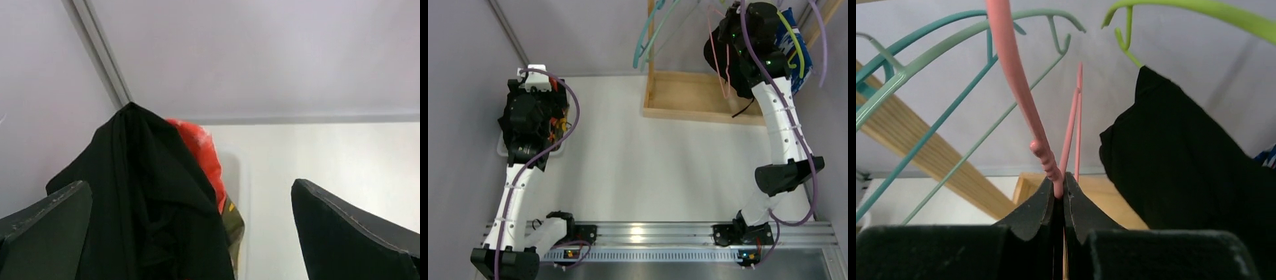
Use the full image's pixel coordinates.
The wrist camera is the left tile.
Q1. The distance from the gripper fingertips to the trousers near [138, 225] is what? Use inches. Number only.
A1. 6.9

